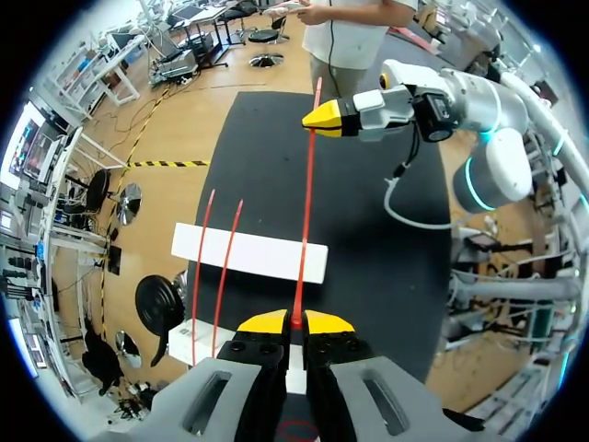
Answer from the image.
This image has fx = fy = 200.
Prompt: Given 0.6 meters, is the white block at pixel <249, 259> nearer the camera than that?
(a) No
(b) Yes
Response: (b)

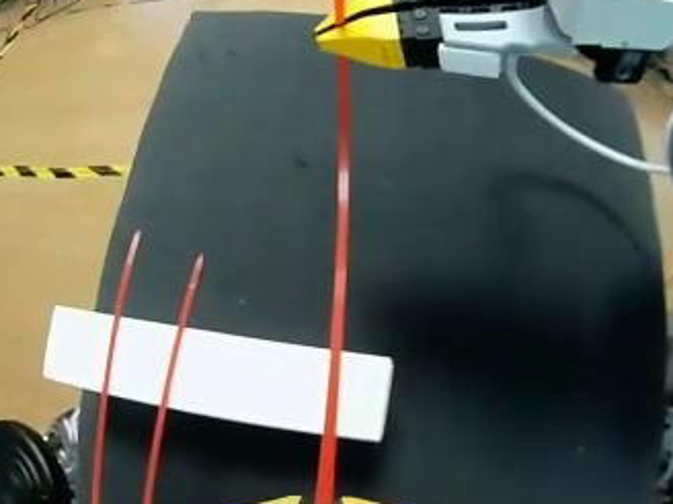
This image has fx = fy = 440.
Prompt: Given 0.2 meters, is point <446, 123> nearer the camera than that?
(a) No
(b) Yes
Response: (a)

